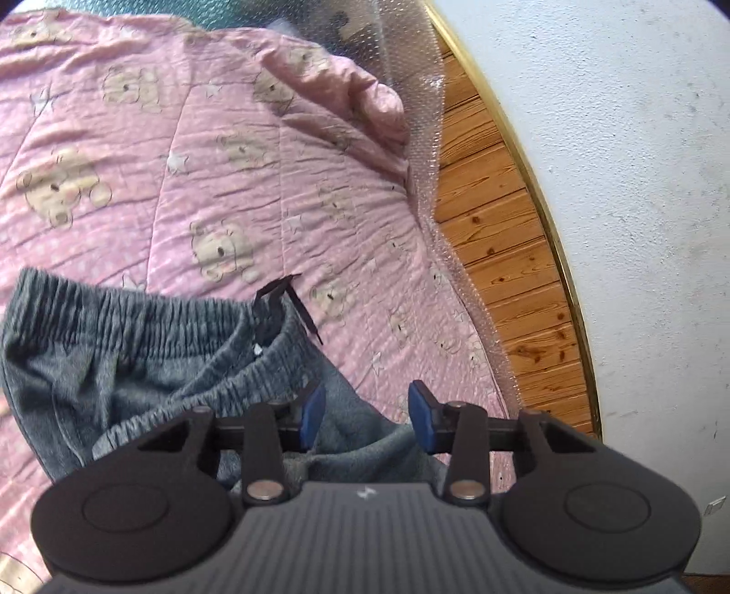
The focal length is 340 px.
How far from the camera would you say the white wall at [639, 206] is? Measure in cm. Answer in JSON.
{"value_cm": 45}
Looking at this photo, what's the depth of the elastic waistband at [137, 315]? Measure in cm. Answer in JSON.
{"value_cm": 16}
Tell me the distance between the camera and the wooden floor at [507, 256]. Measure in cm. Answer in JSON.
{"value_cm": 59}
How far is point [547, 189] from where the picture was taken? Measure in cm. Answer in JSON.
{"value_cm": 52}
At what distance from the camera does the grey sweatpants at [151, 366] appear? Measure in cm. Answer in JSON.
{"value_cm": 16}
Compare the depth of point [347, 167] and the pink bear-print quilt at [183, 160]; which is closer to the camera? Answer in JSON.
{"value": "pink bear-print quilt at [183, 160]"}
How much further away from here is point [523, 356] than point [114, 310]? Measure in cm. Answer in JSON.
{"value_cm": 52}
